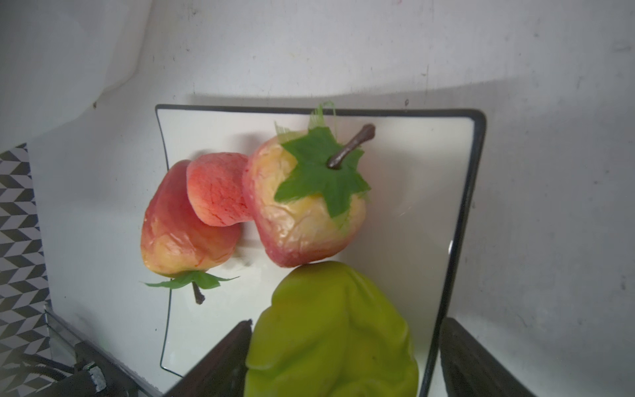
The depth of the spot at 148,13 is 19.7 cm.
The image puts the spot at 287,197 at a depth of 7.9 cm.
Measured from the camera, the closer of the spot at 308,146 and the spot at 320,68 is the spot at 308,146.
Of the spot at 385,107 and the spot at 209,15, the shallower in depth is the spot at 385,107.
